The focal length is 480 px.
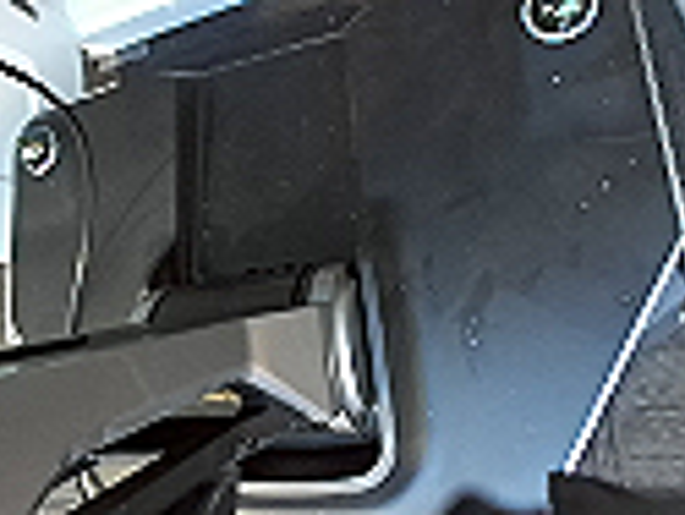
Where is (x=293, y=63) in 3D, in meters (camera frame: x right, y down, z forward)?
(-0.054, -0.210, 0.516)

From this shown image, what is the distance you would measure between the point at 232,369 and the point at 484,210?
0.252 meters

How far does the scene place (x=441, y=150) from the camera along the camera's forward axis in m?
0.412

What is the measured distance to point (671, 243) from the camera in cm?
35.7

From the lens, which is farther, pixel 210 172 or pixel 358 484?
pixel 210 172

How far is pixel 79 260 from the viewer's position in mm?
503

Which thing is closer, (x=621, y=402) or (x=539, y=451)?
(x=539, y=451)

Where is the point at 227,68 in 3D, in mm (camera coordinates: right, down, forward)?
(-132, -216, 541)

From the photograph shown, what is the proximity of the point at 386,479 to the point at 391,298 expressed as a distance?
0.143 meters

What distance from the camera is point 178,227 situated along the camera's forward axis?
479mm

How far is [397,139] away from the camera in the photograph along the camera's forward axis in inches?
16.73

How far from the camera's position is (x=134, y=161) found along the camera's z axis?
50.3 centimetres

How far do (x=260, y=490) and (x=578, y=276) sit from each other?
0.306m

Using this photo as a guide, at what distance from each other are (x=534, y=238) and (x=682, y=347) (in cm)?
36.1

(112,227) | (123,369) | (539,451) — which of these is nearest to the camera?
(123,369)

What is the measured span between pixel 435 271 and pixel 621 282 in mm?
134

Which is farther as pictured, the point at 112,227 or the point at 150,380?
the point at 112,227

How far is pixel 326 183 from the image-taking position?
1.539 ft

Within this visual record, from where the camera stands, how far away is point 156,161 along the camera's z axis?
0.495 meters

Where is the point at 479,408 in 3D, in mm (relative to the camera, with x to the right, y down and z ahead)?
(106, 117, 377)

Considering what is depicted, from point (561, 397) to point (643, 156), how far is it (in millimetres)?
190

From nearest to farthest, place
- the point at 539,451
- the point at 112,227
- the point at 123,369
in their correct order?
the point at 123,369, the point at 539,451, the point at 112,227

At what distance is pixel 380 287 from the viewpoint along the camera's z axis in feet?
1.338
